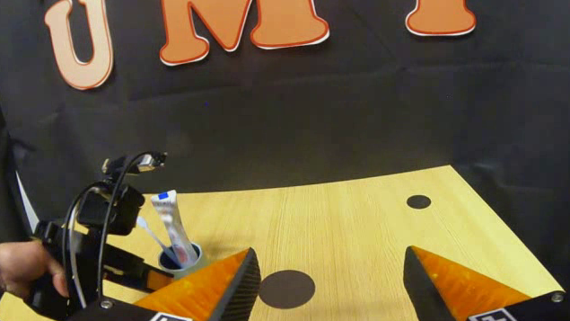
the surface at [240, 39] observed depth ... 51.4 cm.
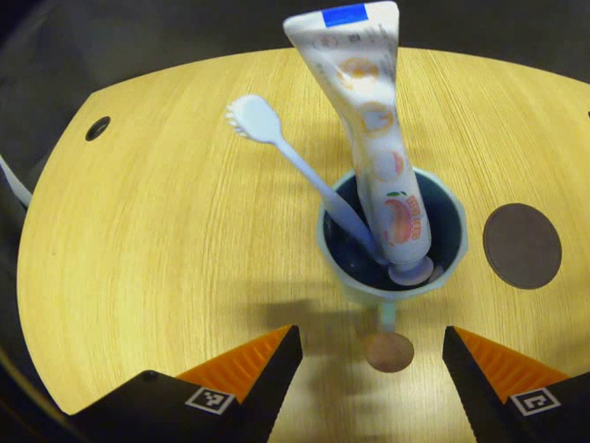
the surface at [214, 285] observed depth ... 25.6 cm.
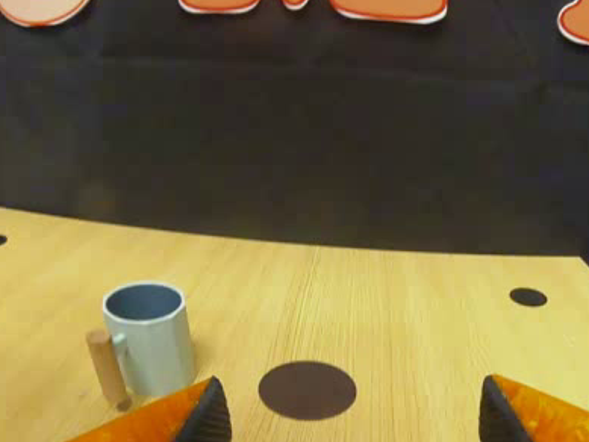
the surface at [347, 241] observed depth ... 71.8 cm.
